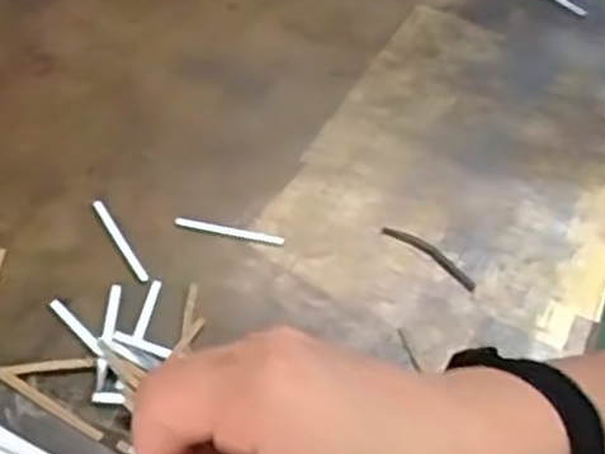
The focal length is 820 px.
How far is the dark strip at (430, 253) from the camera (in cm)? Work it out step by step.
Edge pixels: (385, 227), (476, 288)
Physical span ≈ 9.4 cm
Span in the image = √((476 - 385)² + (288 - 227)²) = 110 px
Distance = focal length · physical span / span in the image = 820 · 9.4 / 110 = 70.1 cm
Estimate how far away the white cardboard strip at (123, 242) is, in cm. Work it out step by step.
Edge pixels: (94, 200), (145, 283)
Physical span ≈ 8.2 cm
Span in the image = √((145 - 94)² + (283 - 200)²) = 97 px
Distance = focal length · physical span / span in the image = 820 · 8.2 / 97 = 69.3 cm
